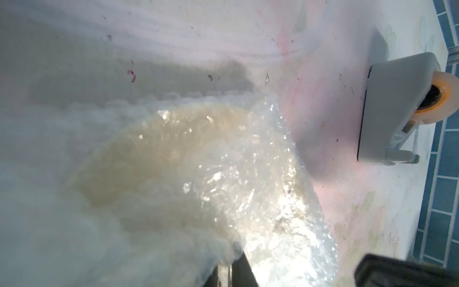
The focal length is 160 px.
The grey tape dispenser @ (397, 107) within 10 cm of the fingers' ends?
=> No
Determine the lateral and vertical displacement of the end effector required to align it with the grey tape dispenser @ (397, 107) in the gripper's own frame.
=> Right 18.5 cm, then up 4.9 cm
